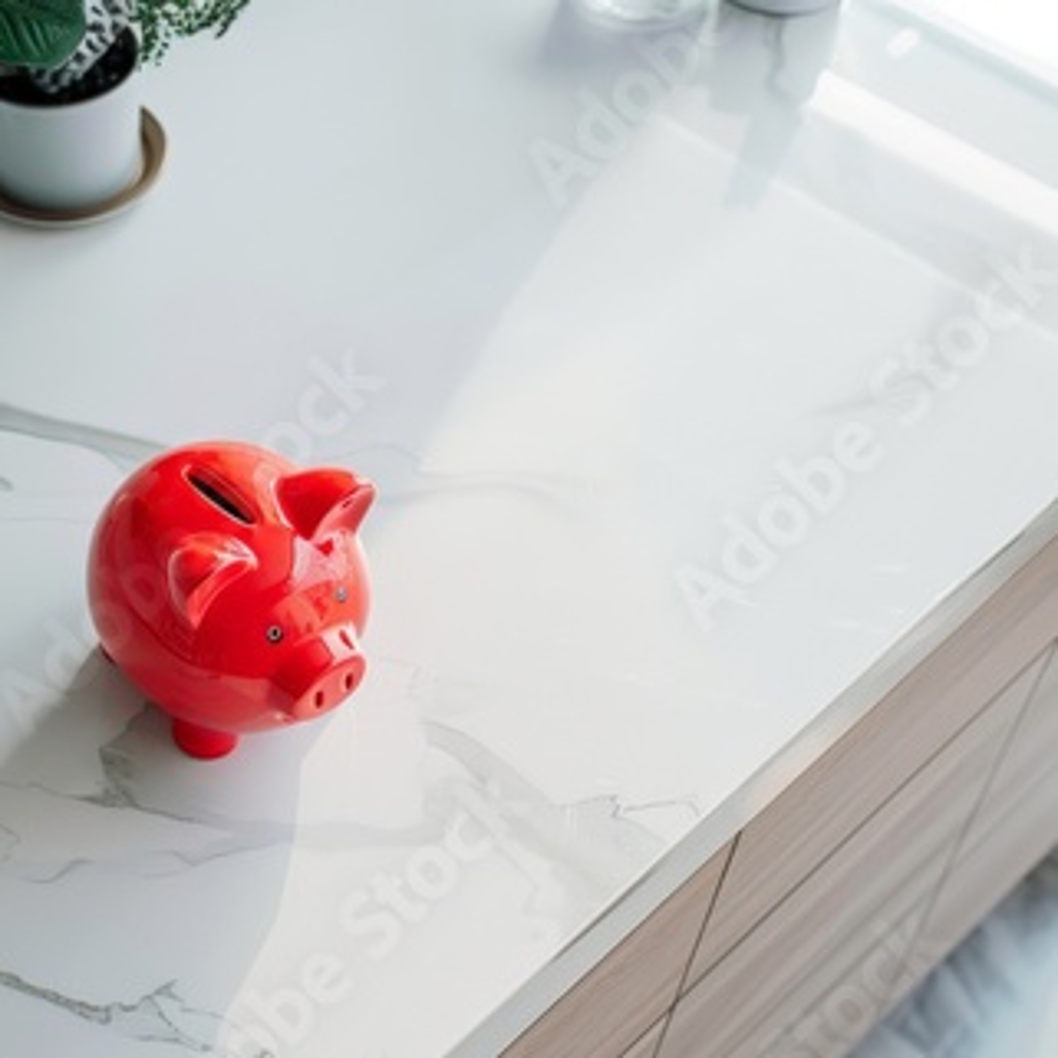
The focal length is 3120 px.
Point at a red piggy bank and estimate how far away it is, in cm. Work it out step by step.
Position in the image: (232, 588)
Endpoints: (219, 443), (248, 733)
Size in the image = √((248 − 219)² + (733 − 443)²) = 291 px
Real size ≈ 15.0 cm
Distance = focal length × real size ÷ size in the image = 3120 × 15.0 ÷ 291 = 160.8 cm
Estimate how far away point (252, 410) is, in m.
1.859
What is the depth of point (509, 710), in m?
1.713
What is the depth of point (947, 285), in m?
1.937
